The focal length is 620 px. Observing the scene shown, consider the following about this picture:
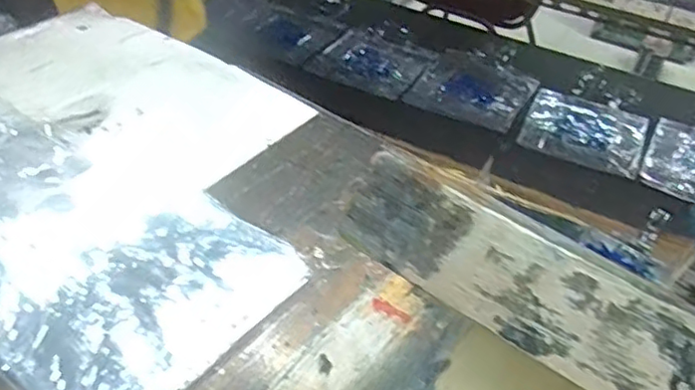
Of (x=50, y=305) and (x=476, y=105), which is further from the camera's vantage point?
(x=476, y=105)

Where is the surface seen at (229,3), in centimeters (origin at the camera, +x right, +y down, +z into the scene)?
(-33.7, -54.7, 178.2)

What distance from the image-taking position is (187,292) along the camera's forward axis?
595mm

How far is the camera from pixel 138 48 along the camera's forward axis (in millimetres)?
922

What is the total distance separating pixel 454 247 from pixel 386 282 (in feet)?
1.352

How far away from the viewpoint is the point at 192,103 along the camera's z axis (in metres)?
0.828

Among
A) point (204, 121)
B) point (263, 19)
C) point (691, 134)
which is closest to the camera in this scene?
point (204, 121)

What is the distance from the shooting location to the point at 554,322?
199 millimetres

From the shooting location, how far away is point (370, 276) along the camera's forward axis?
62.4cm

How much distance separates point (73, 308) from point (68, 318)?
0.037 feet

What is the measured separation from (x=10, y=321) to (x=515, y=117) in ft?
3.736

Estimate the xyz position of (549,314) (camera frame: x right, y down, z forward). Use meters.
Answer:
(0.064, 0.038, 0.199)

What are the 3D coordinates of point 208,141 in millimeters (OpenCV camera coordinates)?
(-170, -65, 763)

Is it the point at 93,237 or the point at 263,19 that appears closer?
the point at 93,237

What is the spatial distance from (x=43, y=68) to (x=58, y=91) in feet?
0.257

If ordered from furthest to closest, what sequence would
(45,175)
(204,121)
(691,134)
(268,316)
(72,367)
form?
(691,134)
(204,121)
(45,175)
(268,316)
(72,367)

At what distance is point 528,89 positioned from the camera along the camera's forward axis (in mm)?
1511

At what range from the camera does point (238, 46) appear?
5.266 ft

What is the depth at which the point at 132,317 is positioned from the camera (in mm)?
569

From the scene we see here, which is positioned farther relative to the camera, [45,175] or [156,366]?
[45,175]

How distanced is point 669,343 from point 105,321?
49.6 centimetres

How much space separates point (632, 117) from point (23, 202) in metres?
1.303

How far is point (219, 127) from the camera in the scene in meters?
0.787
